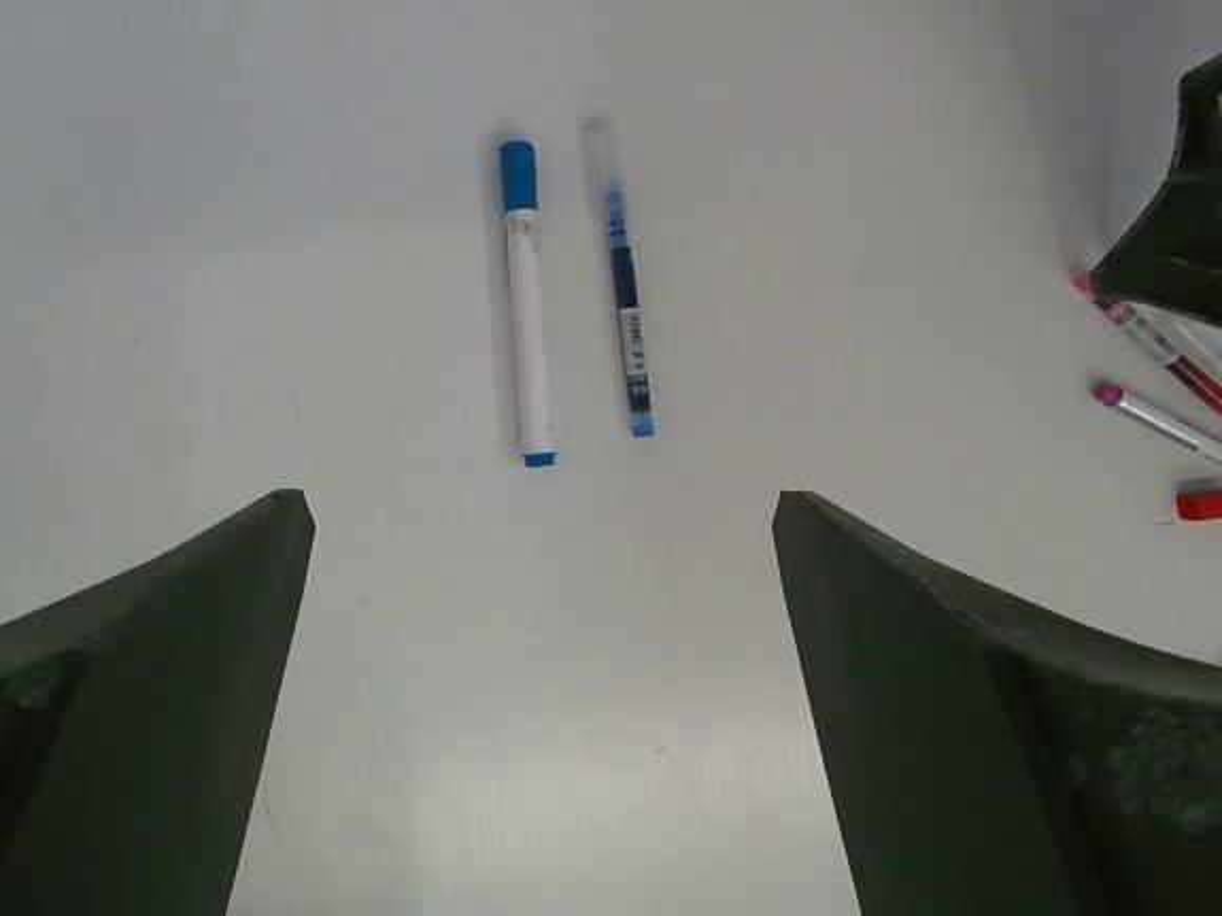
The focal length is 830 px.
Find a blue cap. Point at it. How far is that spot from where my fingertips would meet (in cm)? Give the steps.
Where the fingertips would meet: at (536, 510), depth ≈ 14.9 cm
Blue cap: at (515, 151), depth ≈ 36.6 cm
Ahead = object depth - fingertip depth = 36.6 - 14.9 = 21.7 cm
Right of the fingertips ≈ -1.2 cm
Down from the fingertips ≈ -13.2 cm
Total distance = sqrt(ahead^2 + right^2 + down^2) = sqrt(21.7^2 + (-1.2)^2 + (-13.2)^2) = 25.4 cm
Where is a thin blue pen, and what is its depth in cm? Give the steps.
Pixel: (600, 134)
Opposite edges: (599, 122), (649, 437)
Size in the image = sqrt((649 - 599)^2 + (437 - 122)^2) = 319 px
True size ≈ 14.7 cm
Depth = focal length * true size / size in the image = 830 * 14.7 / 319 = 38.2 cm
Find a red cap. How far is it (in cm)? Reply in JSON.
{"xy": [1191, 511], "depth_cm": 39.2}
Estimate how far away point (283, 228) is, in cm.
36.6
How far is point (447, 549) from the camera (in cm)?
36.4
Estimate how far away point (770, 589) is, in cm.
37.6
